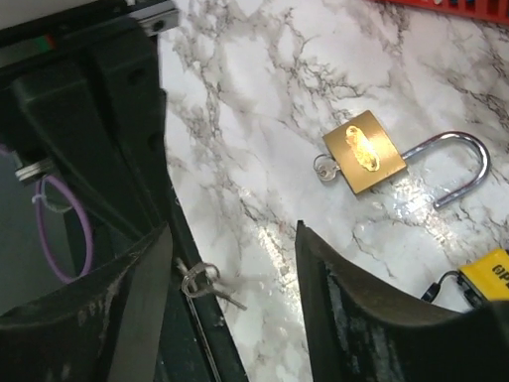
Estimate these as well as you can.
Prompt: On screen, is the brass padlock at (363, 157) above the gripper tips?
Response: yes

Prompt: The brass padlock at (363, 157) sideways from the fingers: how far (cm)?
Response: 11.0 centimeters to the right

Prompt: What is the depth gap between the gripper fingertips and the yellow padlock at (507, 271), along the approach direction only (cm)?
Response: roughly 4.5 centimeters

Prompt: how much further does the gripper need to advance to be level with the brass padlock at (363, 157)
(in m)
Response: roughly 0.161 meters

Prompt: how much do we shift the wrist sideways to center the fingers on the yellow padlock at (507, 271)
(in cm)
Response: 18.9 centimeters to the right

